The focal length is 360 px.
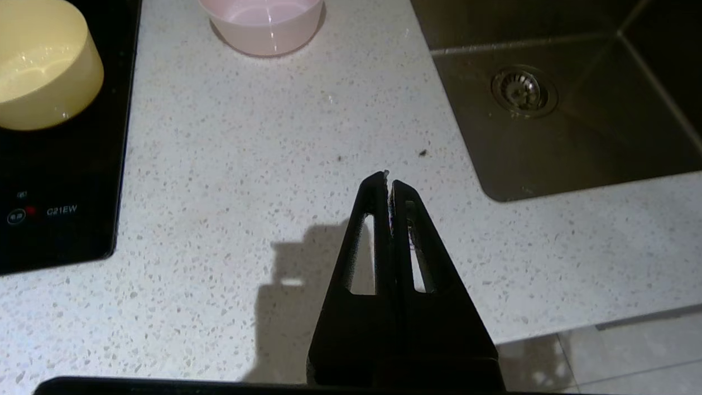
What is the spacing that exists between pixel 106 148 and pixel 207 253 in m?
0.14

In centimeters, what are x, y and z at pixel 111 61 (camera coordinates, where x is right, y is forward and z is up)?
(-24.1, 36.2, 13.7)

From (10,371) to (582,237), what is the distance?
426mm

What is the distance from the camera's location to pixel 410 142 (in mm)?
327

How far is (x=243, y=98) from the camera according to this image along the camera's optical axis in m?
0.35

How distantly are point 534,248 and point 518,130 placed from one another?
400 millimetres

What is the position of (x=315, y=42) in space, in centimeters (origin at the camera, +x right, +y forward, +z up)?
(-3.7, 38.2, 16.3)

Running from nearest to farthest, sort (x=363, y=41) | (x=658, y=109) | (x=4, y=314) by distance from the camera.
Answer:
1. (x=4, y=314)
2. (x=363, y=41)
3. (x=658, y=109)

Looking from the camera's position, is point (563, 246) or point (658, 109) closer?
point (563, 246)

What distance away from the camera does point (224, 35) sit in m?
0.36

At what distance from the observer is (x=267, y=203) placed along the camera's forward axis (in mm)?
301

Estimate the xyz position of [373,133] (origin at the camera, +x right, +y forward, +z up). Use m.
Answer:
(0.021, 0.332, 0.059)

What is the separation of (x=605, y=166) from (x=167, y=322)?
0.66 meters

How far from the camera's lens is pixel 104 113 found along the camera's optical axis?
0.33m

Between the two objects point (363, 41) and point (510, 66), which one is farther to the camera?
point (510, 66)

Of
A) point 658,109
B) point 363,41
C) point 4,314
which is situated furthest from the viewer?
point 658,109

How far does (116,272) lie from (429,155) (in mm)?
270

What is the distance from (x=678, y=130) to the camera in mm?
618

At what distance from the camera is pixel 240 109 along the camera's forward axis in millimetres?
343

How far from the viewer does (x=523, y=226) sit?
0.29 m

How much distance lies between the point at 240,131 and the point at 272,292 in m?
0.15

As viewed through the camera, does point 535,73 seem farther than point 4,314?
Yes

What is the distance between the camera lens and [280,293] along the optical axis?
0.880 feet
